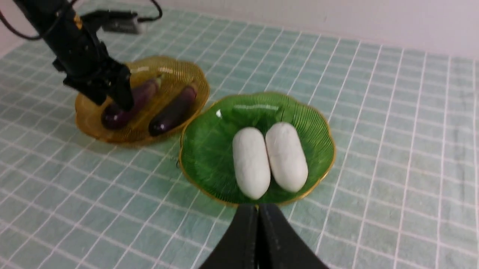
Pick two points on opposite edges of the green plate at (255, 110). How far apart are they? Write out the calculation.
Actual size ≈ 24.4 cm
Edges: (180, 150), (334, 146)
Apparent size = √((334 - 180)² + (150 - 146)²) = 154 px
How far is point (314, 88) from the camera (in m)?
0.694
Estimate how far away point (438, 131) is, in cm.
58.8
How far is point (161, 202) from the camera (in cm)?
52.1
